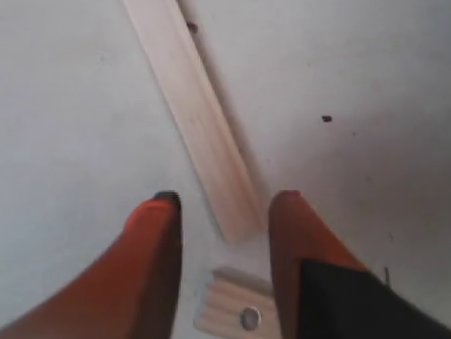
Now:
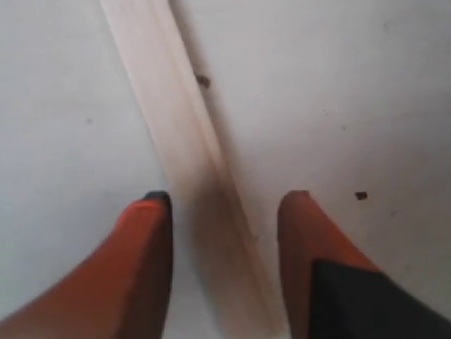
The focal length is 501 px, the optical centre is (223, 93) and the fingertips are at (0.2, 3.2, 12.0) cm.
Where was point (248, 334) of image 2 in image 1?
[238, 228]
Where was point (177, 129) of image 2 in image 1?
[173, 65]
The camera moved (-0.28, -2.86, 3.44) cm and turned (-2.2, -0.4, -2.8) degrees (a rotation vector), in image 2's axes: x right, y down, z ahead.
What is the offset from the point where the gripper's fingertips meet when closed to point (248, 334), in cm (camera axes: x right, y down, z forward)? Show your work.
In image 1: (238, 228)
Lens distortion: small
Corrected for the turn = (238, 228) rotated by (2.2, 0.4, 2.8) degrees = (235, 208)
Parallax in y = 208 − 334 = -126 px
Pixels from centre = 208 − 93 = 115 px
Depth = (focal length × move down − pixels from centre × move ahead) / parallax = (501 × (-2.86) − 115 × 3.44) / (-126) = (-1432.86 − 395.6) / (-126) = -1828.46 / (-126) = 14.5 cm
Right of the camera = (x − centre x) × depth / focal length = (248 − 223) × 14.5 / 501 = 0.7 cm
Down from the camera = (y − centre y) × depth / focal length = (334 − 93) × 14.5 / 501 = 7.0 cm
From the fingertips = (right, down, depth) − fingertips = (0.7, 7.0, 14.5) − (0.2, 3.2, 12.0) = (0.5, 3.8, 2.5) cm
If I closed now, would that point be between the fingertips? no
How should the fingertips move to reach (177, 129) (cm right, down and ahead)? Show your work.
In image 1: (173, 65)
Lens distortion: small
Corrected for the turn = (173, 65) rotated by (2.2, 0.4, 2.8) degrees = (178, 43)
Parallax in y = 43 − 129 = -86 px
Pixels from centre = 43 − 93 = -50 px
Depth = (focal length × move down − pixels from centre × move ahead) / parallax = (501 × (-2.86) − (-50) × 3.44) / (-86) = (-1432.86 − (-172)) / (-86) = -1260.86 / (-86) = 14.7 cm
Right of the camera = (x − centre x) × depth / focal length = (177 − 223) × 14.7 / 501 = -1.3 cm
Down from the camera = (y − centre y) × depth / focal length = (129 − 93) × 14.7 / 501 = 1.1 cm
From the fingertips = (right, down, depth) − fingertips = (-1.3, 1.1, 14.7) − (0.2, 3.2, 12.0) = (-1.5, -2.1, 2.7) cm
If I closed now, would that point be between the fingertips? no
